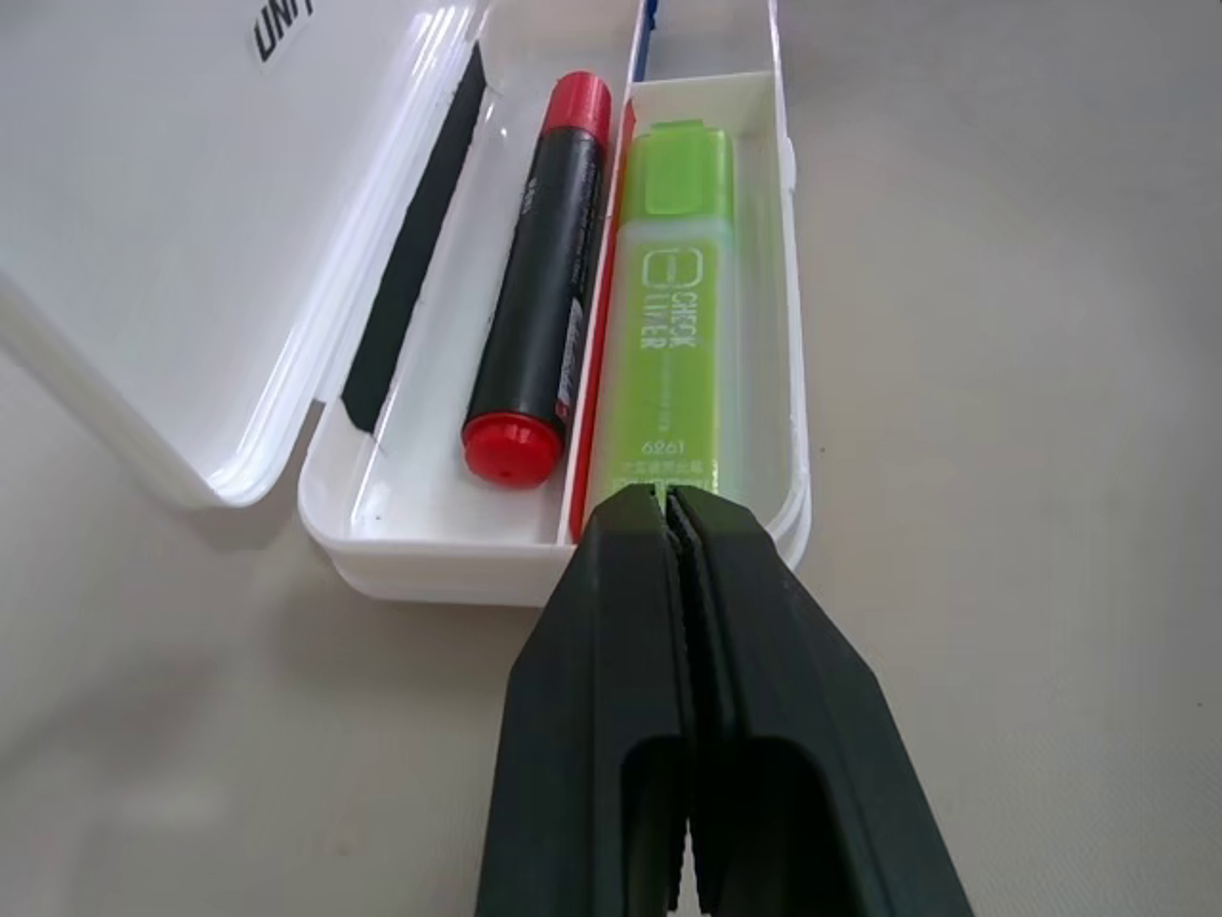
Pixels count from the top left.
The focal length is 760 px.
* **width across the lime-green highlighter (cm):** 2.5
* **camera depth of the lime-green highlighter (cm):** 13.3
